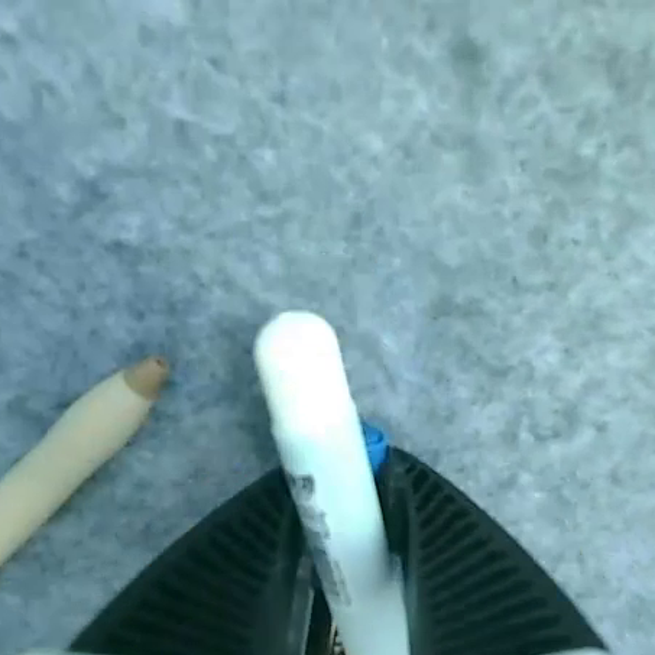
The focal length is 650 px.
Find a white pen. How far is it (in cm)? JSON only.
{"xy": [315, 435], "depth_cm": 9.8}
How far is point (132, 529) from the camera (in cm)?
12.7
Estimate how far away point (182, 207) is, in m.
0.105
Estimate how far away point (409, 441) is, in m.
0.120
